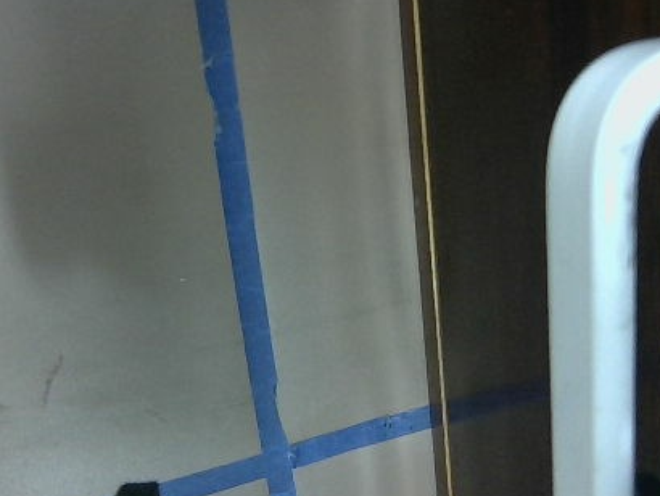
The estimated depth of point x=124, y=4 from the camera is twenty-three centimetres.
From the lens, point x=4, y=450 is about twenty-five centimetres away.
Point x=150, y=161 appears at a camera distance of twenty-four centimetres.
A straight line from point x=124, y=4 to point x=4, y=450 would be fifteen centimetres long.
